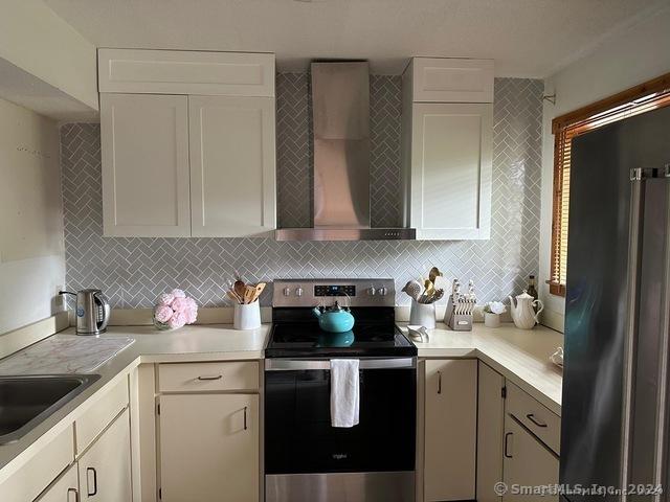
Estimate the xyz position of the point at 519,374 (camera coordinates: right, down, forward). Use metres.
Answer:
(0.73, 0.49, 1.73)

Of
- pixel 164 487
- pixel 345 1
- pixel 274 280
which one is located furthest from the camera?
pixel 274 280

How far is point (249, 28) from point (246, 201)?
81 centimetres

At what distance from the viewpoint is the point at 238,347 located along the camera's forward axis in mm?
2074

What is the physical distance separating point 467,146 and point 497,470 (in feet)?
5.19

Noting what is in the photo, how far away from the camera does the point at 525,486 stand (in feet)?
5.65

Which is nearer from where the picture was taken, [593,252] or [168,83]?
[593,252]

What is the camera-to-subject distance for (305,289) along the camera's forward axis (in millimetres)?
2535

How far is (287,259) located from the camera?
2.61 m

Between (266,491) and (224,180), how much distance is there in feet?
5.01

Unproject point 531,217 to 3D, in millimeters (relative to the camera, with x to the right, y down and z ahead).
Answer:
(1204, -209, 2697)

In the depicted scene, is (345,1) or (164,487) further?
(164,487)

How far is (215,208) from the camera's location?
7.47ft

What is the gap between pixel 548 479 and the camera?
1.55 metres

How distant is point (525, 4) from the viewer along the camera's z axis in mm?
1755

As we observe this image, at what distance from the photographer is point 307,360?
202cm

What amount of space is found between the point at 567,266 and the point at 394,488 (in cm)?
151

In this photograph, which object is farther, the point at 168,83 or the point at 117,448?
the point at 168,83

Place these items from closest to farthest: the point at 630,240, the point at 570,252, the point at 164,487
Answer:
the point at 630,240
the point at 570,252
the point at 164,487

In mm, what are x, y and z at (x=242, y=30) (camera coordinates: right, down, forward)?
(-421, -1001, 1998)

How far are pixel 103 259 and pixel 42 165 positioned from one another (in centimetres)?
58

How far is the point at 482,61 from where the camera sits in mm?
2312

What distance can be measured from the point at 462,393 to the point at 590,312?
3.97 ft
